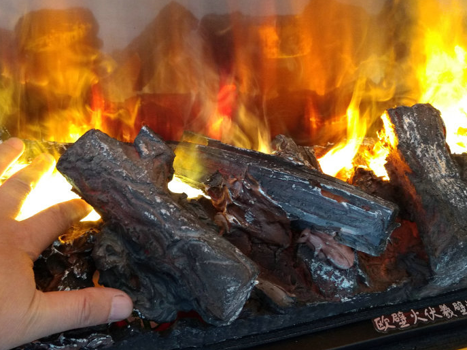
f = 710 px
The burning log at (289, 194) to the point at (56, 27), how far in cm? 19.7
How far are the point at (444, 163) and the point at (287, 16) from each other in cm? 15.6
Depth to the burning log at (289, 194), please. I need it in cm. 44.7
